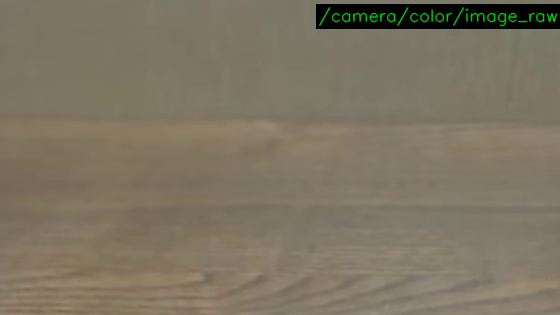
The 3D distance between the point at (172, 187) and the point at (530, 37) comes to 352 millimeters.
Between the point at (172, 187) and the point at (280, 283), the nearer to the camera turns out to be the point at (280, 283).
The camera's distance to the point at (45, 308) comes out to 378 millimeters.
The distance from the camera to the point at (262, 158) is 553 millimeters.
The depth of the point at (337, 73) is 607 millimeters.
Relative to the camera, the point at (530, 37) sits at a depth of 574 millimeters.
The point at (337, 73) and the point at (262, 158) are 120 millimeters apart.
